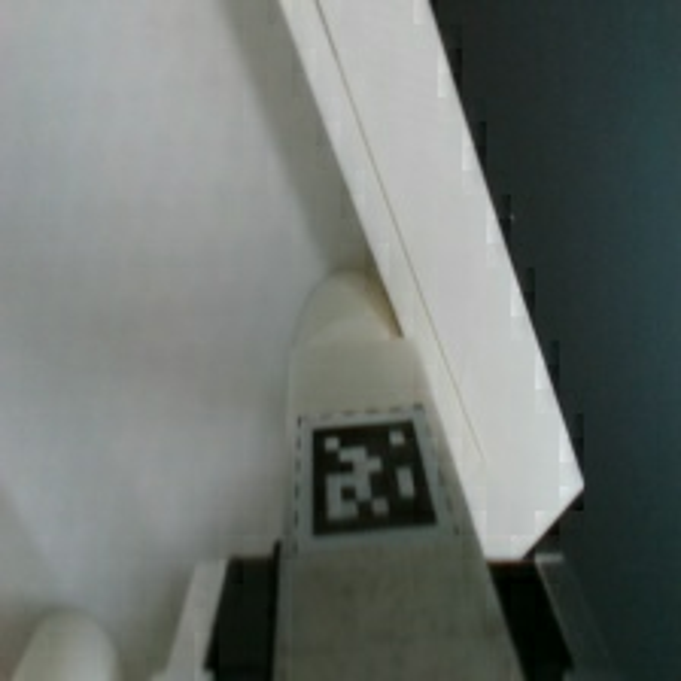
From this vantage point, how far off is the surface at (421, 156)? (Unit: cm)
11.6 centimeters
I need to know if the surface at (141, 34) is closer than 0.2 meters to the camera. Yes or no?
yes
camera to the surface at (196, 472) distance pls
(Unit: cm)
15.7 centimeters
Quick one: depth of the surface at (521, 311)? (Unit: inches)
4.9 inches
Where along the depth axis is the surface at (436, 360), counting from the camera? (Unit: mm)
125 millimeters
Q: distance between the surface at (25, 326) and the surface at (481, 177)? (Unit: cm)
13.5 centimeters
